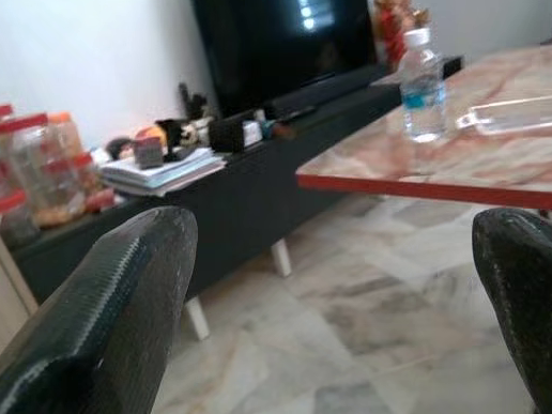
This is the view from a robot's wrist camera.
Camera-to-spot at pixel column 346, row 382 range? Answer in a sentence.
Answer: The camera's distance to the spot at pixel column 346, row 382 comes out to 40.4 inches.
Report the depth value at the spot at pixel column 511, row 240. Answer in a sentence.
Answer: The distance between the lens and the spot at pixel column 511, row 240 is 3.1 inches.
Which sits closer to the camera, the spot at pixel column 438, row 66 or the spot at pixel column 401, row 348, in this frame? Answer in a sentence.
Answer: Between the spot at pixel column 438, row 66 and the spot at pixel column 401, row 348, the one more in the foreground is the spot at pixel column 438, row 66.
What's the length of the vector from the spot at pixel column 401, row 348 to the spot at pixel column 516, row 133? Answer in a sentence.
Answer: The distance of the spot at pixel column 401, row 348 from the spot at pixel column 516, row 133 is about 30.2 inches.
